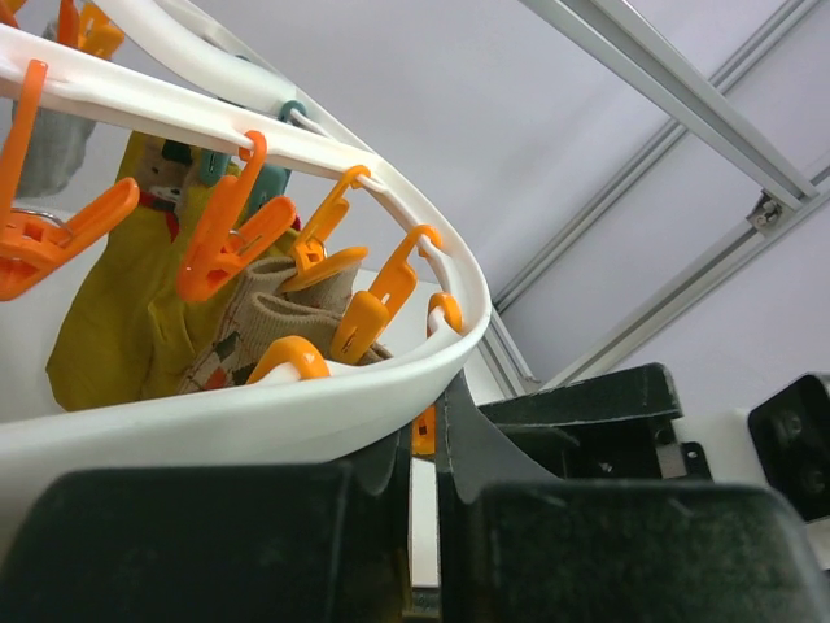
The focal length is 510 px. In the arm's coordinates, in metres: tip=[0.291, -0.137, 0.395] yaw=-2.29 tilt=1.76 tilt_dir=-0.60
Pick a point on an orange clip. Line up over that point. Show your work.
Orange clip: at (221, 252)
Where the gripper would land: (424, 377)
Offset right in the picture ≈ -0.069 m
Offset up in the picture ≈ 0.053 m
Picture right, in the arm's axes = (cos(yaw), sin(yaw)) = (cos(-2.29), sin(-2.29)) = (-0.659, -0.752)
Picture up, in the arm's axes = (-sin(yaw), cos(yaw)) = (0.752, -0.659)
Move = offset right * picture right + offset up * picture up = -0.069 * (-0.659, -0.752) + 0.053 * (0.752, -0.659) = (0.085, 0.017) m
Goal = tip + move = (0.291, -0.137) + (0.085, 0.017) = (0.376, -0.120) m
Distance to move = sqrt(0.085^2 + 0.017^2) = 0.087 m
Lined up already (within 0.02 m)? 0.087 >= 0.02, so no
